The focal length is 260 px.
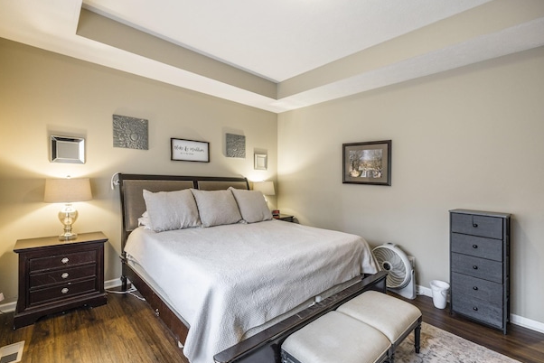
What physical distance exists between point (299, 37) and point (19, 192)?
327cm

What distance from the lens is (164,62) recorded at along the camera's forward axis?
290 centimetres

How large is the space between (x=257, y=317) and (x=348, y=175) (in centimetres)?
272

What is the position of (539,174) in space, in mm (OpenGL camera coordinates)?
(2419, 60, -2369)

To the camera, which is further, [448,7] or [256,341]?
[448,7]

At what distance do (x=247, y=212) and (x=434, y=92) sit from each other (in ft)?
8.68

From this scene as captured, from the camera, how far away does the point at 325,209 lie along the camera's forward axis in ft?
13.6

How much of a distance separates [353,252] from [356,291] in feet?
1.20

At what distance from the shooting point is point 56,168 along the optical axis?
2.75 m

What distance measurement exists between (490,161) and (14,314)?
483 centimetres

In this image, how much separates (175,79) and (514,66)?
12.0ft

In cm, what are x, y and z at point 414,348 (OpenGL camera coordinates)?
(112, -131, -204)

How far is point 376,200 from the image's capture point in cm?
354

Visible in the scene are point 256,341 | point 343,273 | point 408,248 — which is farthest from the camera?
point 408,248

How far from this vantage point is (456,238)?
2582 mm

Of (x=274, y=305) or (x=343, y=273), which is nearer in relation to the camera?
(x=274, y=305)

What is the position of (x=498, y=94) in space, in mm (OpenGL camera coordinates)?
(2236, 860, -2588)

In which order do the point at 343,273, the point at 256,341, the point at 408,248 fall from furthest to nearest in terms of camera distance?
the point at 408,248 → the point at 343,273 → the point at 256,341

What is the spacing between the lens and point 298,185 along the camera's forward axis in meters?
4.59

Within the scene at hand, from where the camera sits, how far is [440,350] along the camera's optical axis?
6.69ft

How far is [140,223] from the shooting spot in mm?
3018

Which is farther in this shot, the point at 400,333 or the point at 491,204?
the point at 491,204

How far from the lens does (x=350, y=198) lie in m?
3.84
